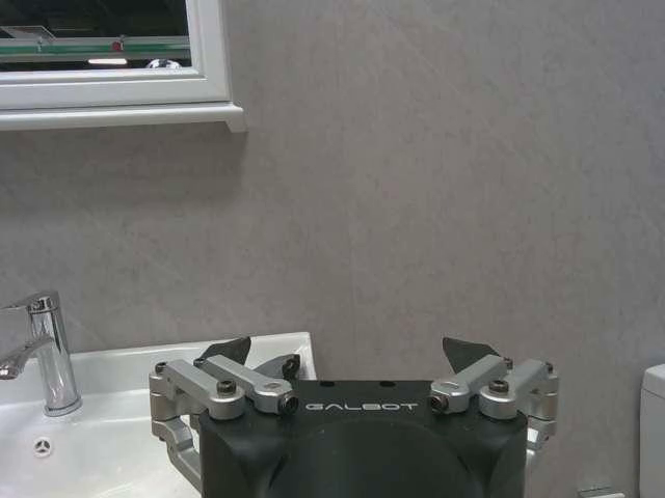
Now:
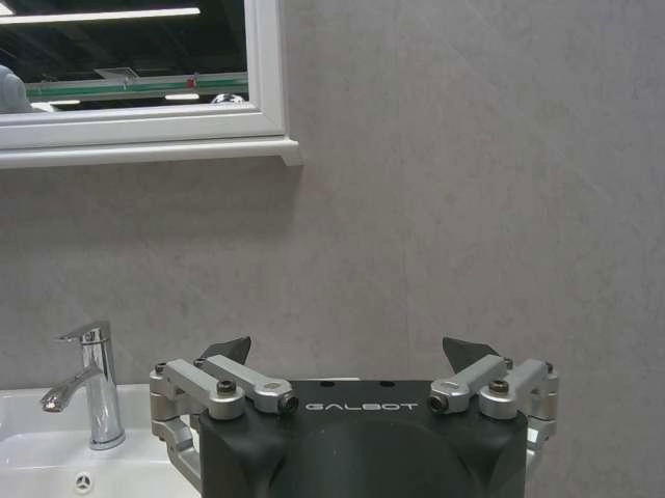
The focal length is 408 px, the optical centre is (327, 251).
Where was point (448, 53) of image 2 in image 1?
[383, 24]
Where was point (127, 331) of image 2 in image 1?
[75, 301]
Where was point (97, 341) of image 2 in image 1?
[46, 310]
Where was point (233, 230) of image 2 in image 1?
[180, 197]
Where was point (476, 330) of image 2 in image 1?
[412, 283]
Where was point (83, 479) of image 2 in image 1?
[42, 444]
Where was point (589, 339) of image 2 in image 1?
[508, 287]
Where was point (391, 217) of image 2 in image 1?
[333, 181]
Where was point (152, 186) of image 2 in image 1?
[92, 153]
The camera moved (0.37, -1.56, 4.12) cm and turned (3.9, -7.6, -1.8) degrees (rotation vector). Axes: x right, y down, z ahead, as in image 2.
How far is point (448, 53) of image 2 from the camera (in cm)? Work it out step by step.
Match in image 1: (383, 24)
Lens distortion: small
Without the rotation = (383, 24) rotated by (-3.9, 7.6, 1.8) degrees = (443, 56)
Disparity in x = 443 - 448 = -5 px, too small to triangulate
Depth by eye: about 67.0 cm
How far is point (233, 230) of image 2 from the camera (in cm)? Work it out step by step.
Match in image 1: (180, 197)
Lens distortion: small
Without the rotation = (180, 197) rotated by (-3.9, 7.6, 1.8) degrees = (241, 223)
Disparity in x = 241 - 233 = 8 px, too small to triangulate
Depth by eye: about 68.4 cm
